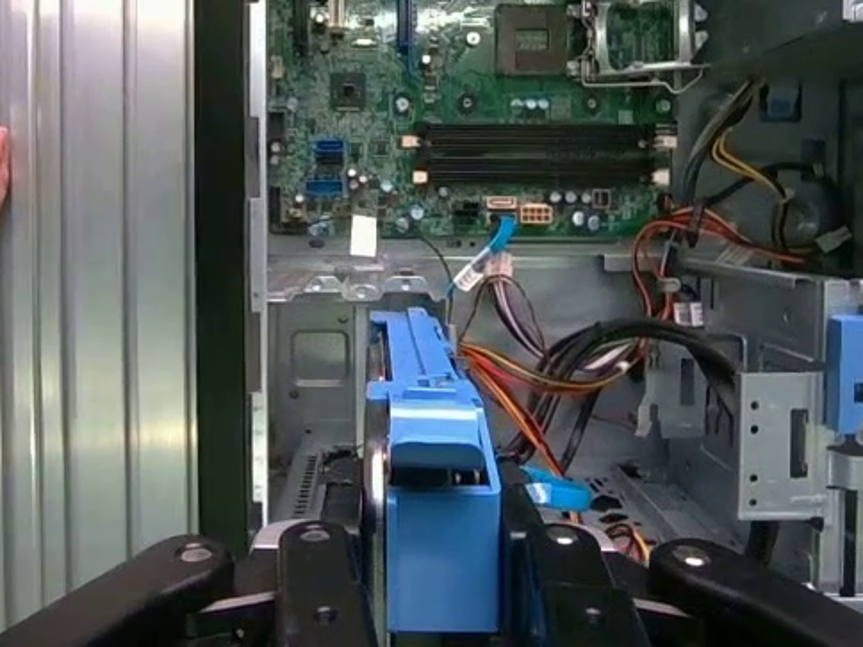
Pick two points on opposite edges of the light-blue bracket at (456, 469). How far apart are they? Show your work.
True size ≈ 2.0 cm
Edges: (389, 476), (496, 466)
Size in the image = √((496 - 389)² + (476 - 466)²) = 107 px
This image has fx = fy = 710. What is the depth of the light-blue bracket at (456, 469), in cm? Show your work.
Distance from the camera = focal length × true size / size in the image = 710 × 2.0 / 107 = 13.3 cm
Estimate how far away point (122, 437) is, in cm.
44.4
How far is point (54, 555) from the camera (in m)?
0.444
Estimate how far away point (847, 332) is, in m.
0.273
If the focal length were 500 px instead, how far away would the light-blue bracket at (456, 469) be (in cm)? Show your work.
Distance from the camera = focal length × true size / size in the image = 500 × 2.0 / 107 = 9.3 cm
